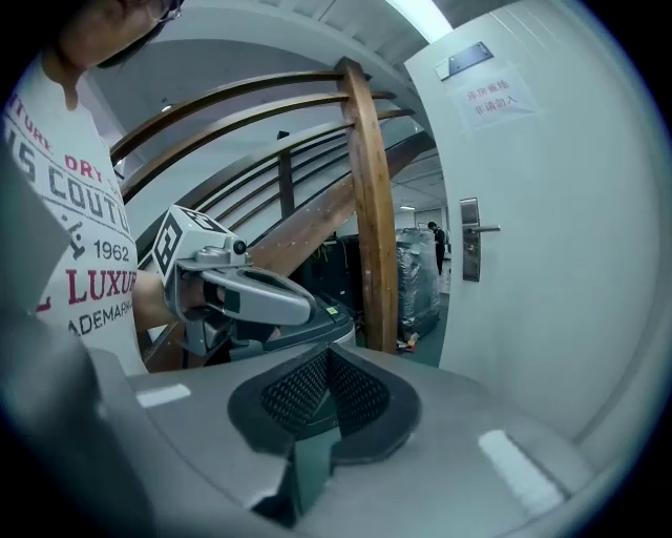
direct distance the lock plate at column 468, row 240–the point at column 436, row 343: 4.0 feet.
